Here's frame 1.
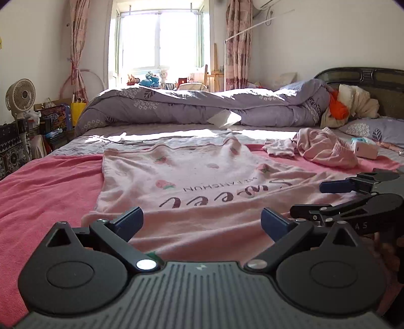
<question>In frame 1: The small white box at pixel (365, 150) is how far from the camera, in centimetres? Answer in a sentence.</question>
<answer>The depth of the small white box at pixel (365, 150) is 46.9 cm.</answer>
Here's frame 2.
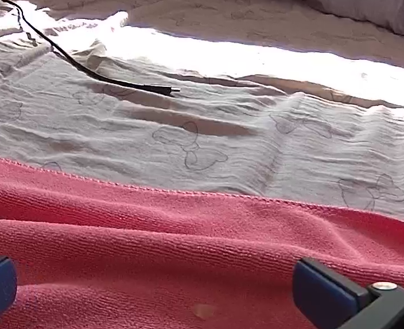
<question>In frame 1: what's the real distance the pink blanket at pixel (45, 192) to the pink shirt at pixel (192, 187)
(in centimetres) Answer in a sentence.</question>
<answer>The 3D distance between the pink blanket at pixel (45, 192) and the pink shirt at pixel (192, 187) comes to 26.1 cm.</answer>
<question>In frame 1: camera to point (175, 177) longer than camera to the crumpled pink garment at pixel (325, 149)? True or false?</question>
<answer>false</answer>
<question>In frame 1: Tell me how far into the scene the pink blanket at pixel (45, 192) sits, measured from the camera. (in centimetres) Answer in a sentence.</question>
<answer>Seen from the camera, the pink blanket at pixel (45, 192) lies at a depth of 24.0 cm.</answer>
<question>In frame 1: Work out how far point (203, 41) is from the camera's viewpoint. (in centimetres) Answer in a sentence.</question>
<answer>The range from the camera to point (203, 41) is 259.8 cm.</answer>
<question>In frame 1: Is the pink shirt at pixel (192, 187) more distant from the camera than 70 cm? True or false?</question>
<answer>false</answer>
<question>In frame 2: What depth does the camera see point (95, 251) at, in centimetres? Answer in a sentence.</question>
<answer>The depth at point (95, 251) is 17.7 cm.</answer>
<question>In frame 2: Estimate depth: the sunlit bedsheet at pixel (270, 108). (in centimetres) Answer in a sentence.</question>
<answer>From the lens, the sunlit bedsheet at pixel (270, 108) is about 34.9 cm away.</answer>
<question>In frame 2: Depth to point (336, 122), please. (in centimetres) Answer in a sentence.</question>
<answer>Point (336, 122) has a depth from the camera of 34.8 cm.</answer>
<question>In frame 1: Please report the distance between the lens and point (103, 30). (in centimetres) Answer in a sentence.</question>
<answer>The image puts point (103, 30) at a depth of 181.4 cm.</answer>
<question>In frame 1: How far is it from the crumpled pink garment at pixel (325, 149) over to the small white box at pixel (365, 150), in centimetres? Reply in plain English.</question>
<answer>Straight-line distance, the crumpled pink garment at pixel (325, 149) to the small white box at pixel (365, 150): 23.1 cm.</answer>
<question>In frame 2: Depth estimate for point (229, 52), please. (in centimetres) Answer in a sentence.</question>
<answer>The image puts point (229, 52) at a depth of 44.1 cm.</answer>
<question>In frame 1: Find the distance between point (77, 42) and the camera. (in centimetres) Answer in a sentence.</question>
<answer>The z-distance from the camera to point (77, 42) is 166.2 cm.</answer>
